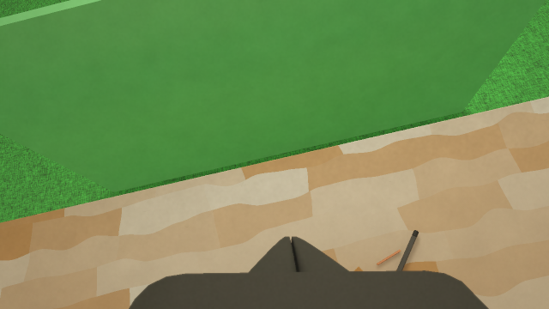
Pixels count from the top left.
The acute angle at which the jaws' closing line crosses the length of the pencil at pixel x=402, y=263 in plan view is 59 deg.
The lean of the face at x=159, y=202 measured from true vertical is 90 deg.
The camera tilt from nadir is 24 deg.
